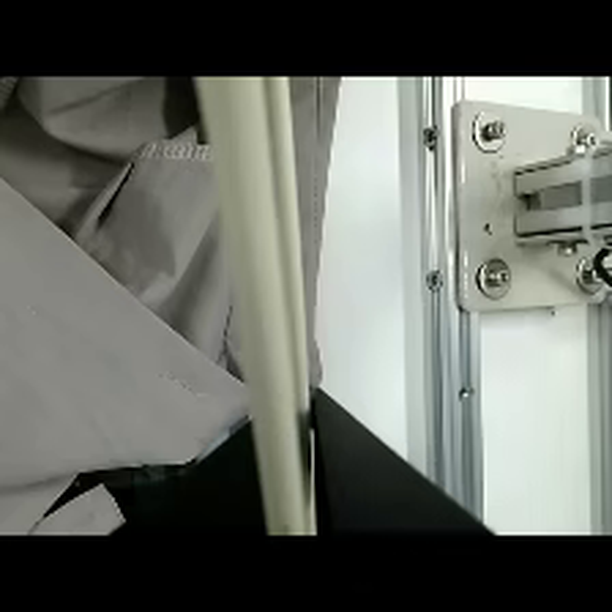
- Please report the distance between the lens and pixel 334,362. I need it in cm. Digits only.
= 30.0
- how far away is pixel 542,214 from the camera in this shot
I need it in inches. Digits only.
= 12.2
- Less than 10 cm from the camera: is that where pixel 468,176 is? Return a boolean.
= False
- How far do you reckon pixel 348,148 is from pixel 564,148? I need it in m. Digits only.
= 0.120
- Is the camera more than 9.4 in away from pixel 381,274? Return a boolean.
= True
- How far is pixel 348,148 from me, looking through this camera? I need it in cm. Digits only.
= 30.1
